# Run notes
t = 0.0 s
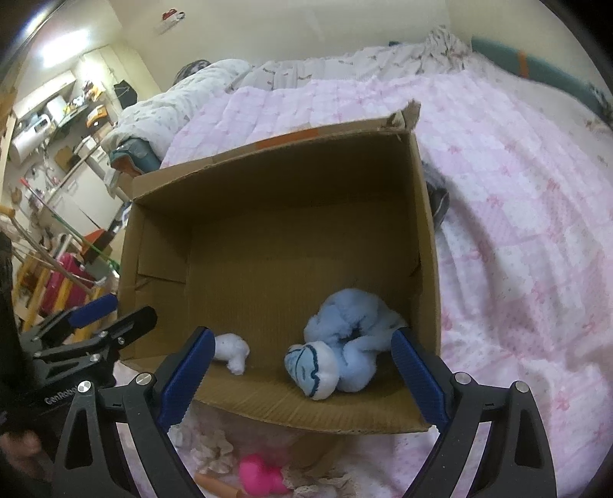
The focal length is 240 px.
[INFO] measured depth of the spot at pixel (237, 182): 194 mm
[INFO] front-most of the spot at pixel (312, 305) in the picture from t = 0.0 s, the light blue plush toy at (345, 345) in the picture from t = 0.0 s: the light blue plush toy at (345, 345) in the picture from t = 0.0 s
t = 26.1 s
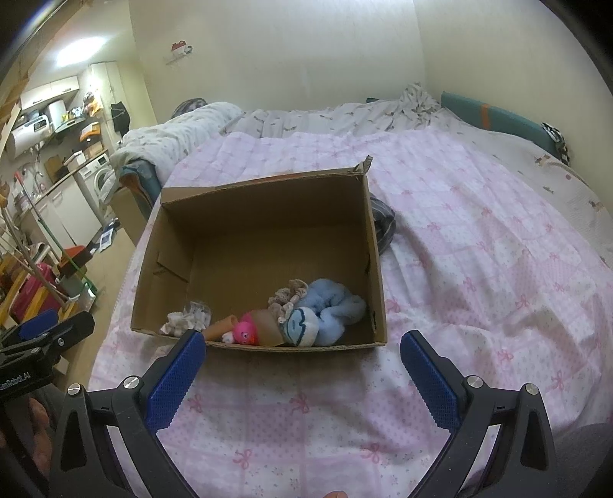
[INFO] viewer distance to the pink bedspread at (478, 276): 275 mm
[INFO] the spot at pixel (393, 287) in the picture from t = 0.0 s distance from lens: 206 mm
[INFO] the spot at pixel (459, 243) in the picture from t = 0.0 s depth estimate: 228 mm
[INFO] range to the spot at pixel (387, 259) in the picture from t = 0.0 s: 212 mm
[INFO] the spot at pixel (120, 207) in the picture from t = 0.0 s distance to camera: 2093 mm
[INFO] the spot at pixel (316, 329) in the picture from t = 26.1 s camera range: 227 mm
